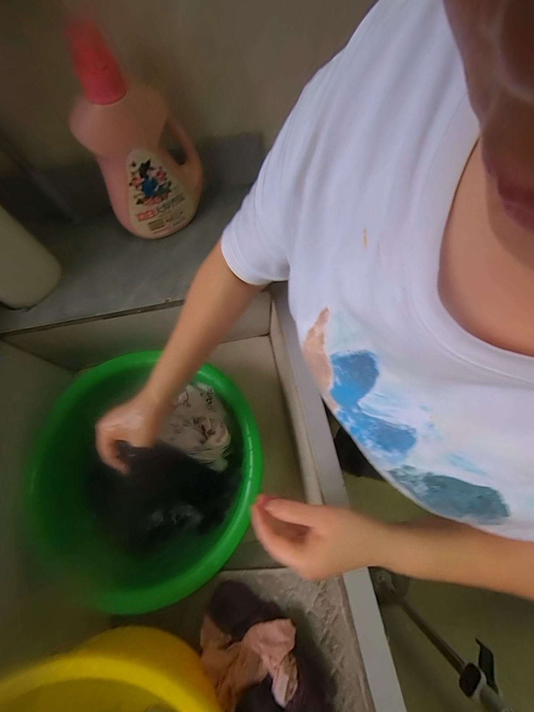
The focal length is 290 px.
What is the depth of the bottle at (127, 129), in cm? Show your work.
Endpoints: (70, 23), (179, 230)
True size ≈ 32.6 cm
Size in pixels = √((179 − 70)² + (230 − 23)²) = 234 px
Depth = focal length × true size / size in pixels = 290 × 32.6 / 234 = 40.4 cm
